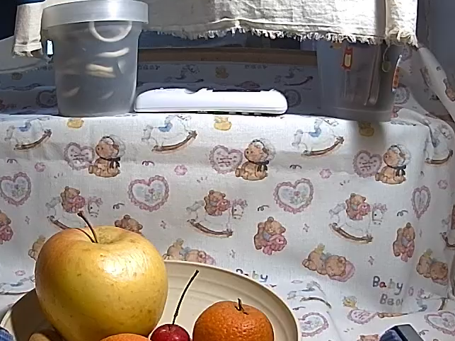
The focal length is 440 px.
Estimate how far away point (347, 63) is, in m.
0.361
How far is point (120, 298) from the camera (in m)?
0.245
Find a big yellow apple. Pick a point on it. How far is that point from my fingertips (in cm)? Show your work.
Where the fingertips would meet: at (202, 320), depth ~ 12.9 cm
Big yellow apple: at (101, 281), depth ~ 24.3 cm
Forward = object depth - fingertip depth = 24.3 - 12.9 = 11.4 cm
Right of the fingertips ~ -5.7 cm
Down from the fingertips ~ 0.9 cm
Straight-line distance = sqrt(forward**2 + right**2 + down**2) = sqrt(11.4**2 + (-5.7)**2 + 0.9**2) = 12.8 cm
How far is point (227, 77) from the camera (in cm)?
50.6
